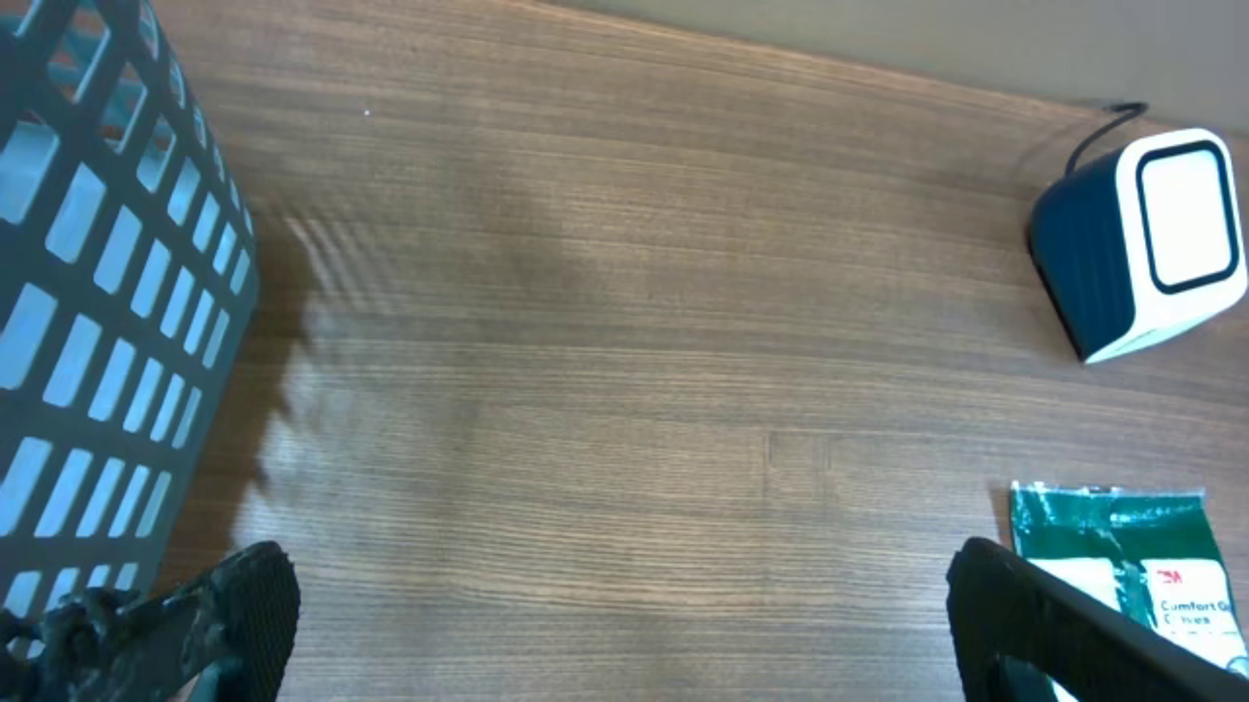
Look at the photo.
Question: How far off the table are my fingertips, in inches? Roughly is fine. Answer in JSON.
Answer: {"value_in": 10}

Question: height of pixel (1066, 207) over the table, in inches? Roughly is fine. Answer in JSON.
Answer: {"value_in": 2}

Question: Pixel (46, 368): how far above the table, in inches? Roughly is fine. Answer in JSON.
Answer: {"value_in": 6}

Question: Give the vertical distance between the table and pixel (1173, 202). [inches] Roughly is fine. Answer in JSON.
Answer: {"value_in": 3}

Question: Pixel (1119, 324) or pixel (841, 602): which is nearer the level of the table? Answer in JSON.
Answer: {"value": "pixel (841, 602)"}

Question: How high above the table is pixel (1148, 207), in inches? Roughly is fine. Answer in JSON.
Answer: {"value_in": 3}

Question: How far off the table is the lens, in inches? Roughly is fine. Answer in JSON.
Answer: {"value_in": 14}

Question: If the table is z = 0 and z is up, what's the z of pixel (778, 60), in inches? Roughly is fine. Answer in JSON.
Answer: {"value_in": 0}

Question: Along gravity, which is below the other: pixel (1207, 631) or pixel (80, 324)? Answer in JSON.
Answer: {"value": "pixel (1207, 631)"}

